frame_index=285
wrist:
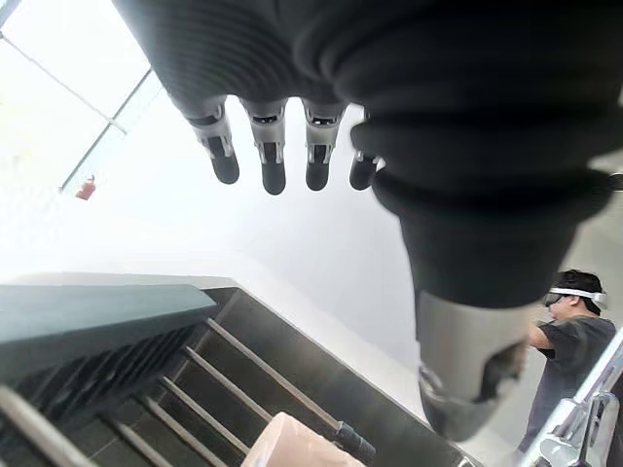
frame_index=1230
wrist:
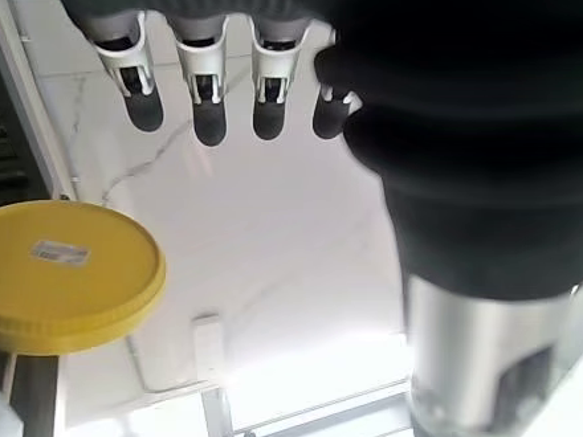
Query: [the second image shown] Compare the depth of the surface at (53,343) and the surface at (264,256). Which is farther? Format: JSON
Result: {"answer": "surface at (264,256)"}
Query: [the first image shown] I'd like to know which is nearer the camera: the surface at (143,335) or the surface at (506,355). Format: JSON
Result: {"answer": "surface at (506,355)"}
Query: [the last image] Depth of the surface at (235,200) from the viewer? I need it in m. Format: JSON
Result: {"answer_m": 0.780}
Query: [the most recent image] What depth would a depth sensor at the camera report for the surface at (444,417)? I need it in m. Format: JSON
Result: {"answer_m": 0.089}
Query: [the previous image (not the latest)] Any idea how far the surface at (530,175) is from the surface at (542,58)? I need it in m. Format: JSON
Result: {"answer_m": 0.017}
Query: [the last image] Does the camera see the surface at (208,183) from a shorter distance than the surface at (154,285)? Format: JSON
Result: {"answer": false}
